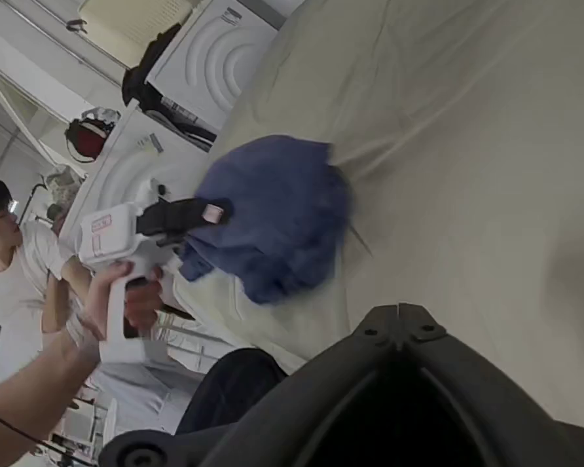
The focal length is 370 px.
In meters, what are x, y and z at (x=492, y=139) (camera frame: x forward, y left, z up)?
(0.222, -0.137, 0.062)

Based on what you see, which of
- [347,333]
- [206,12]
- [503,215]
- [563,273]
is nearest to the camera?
[563,273]

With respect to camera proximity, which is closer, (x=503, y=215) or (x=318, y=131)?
(x=503, y=215)

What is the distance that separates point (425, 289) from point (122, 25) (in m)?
1.74

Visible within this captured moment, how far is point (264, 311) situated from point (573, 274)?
0.34m

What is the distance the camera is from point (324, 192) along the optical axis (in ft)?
1.15

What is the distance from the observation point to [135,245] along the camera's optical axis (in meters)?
0.43

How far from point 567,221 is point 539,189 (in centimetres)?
3.0

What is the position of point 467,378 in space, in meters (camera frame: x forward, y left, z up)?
(0.071, -0.035, -0.033)

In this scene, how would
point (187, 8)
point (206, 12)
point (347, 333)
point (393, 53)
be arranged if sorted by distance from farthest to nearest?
point (187, 8), point (206, 12), point (393, 53), point (347, 333)

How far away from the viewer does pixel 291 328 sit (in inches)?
14.70

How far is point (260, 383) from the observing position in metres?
0.45

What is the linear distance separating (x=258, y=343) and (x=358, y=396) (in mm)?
394

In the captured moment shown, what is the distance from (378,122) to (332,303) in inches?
7.44

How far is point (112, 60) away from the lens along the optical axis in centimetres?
194.8

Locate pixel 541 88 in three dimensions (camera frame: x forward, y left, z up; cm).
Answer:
(19.5, -16.5, 9.4)

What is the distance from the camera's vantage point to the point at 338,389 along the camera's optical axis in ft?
0.26

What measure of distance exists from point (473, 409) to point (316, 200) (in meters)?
0.29

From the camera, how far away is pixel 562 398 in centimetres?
13.2

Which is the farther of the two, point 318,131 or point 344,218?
point 318,131

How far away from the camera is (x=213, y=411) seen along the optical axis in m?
0.41

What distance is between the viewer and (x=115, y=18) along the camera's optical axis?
4.592ft

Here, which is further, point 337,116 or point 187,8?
point 187,8
